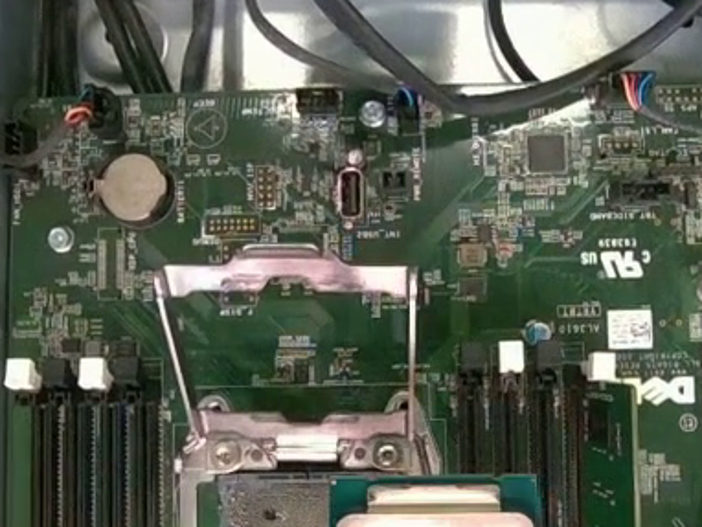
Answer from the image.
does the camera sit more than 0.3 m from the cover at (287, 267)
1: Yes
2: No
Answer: 2
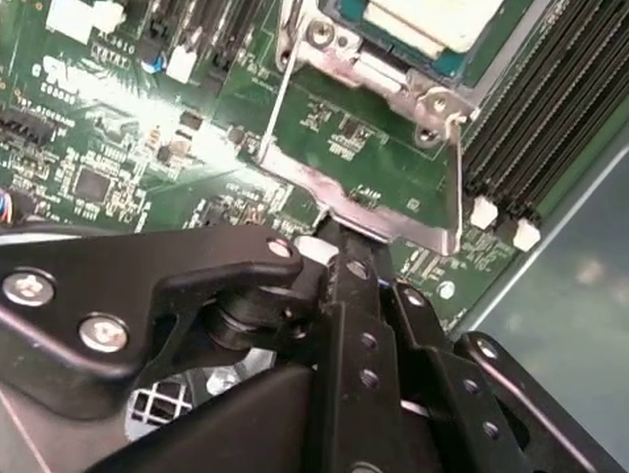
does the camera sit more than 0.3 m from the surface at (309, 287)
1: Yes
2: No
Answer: 2
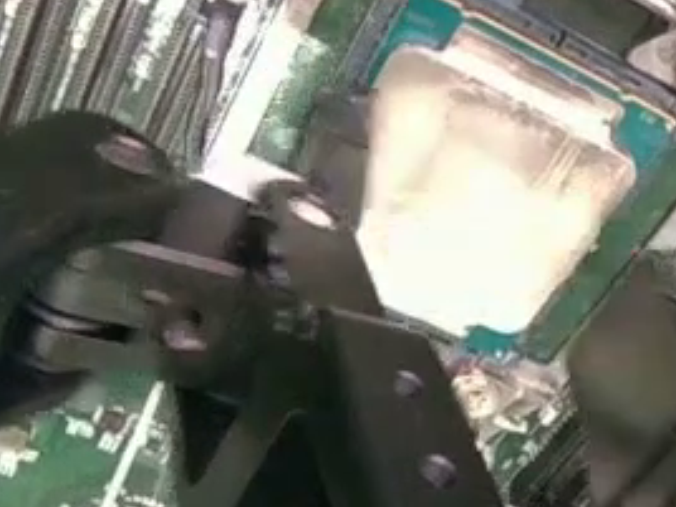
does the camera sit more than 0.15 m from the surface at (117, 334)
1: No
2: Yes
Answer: 1
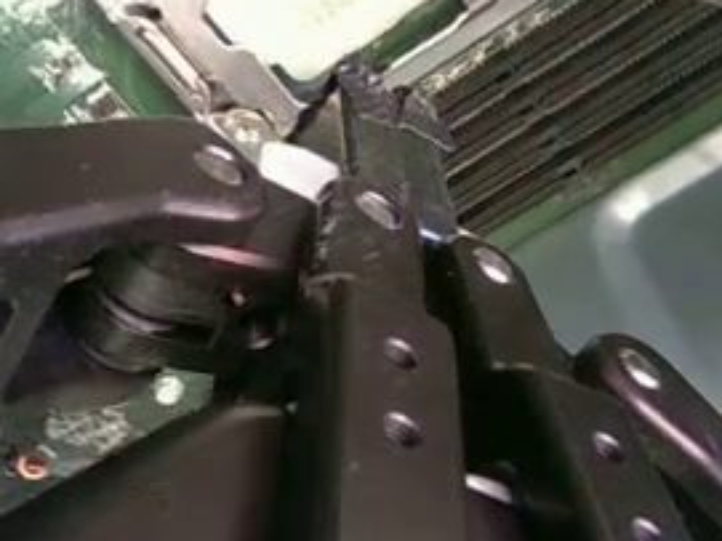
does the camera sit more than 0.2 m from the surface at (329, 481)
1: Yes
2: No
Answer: 2
